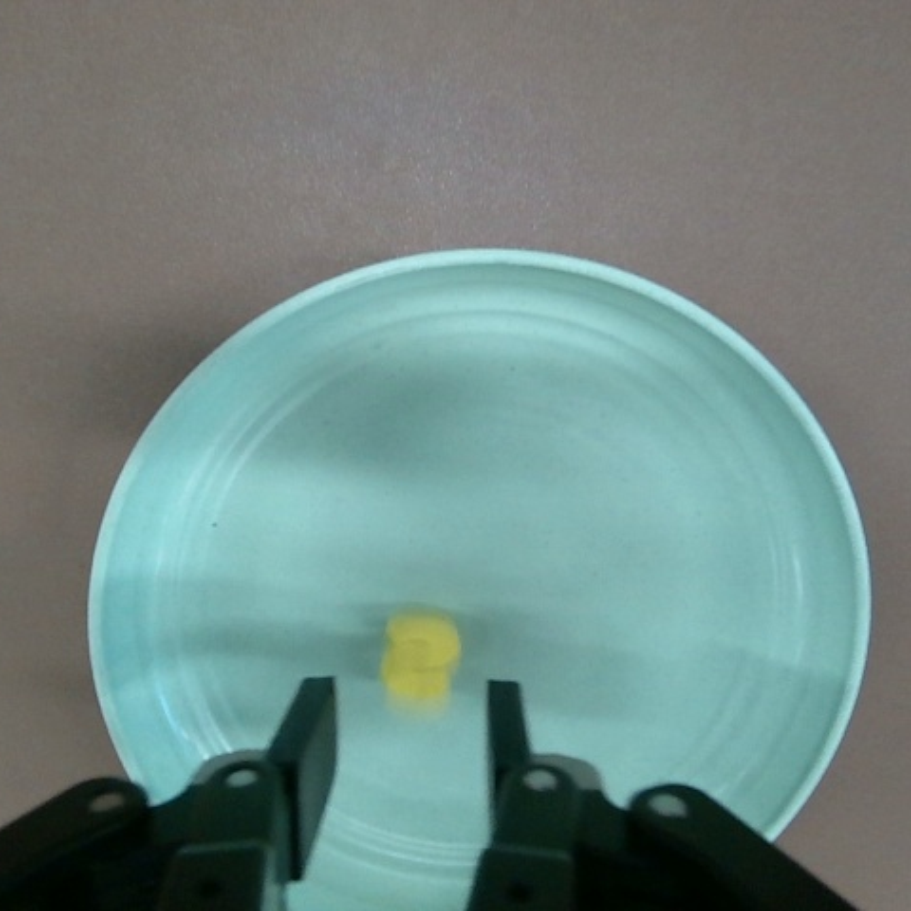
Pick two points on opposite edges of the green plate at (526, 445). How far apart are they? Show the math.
Actual size: about 19.1 cm
Edges: (94, 660), (847, 487)
Size in pixels = sqrt((847 - 94)^2 + (660 - 487)^2) = 773 px
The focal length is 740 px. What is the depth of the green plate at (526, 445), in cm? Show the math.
Depth = focal length * actual size / size in pixels = 740 * 19.1 / 773 = 18.3 cm
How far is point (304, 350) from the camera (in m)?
0.178
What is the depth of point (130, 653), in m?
0.189
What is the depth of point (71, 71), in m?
0.178
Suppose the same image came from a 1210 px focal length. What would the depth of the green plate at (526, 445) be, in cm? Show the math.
Depth = focal length * actual size / size in pixels = 1210 * 19.1 / 773 = 29.9 cm
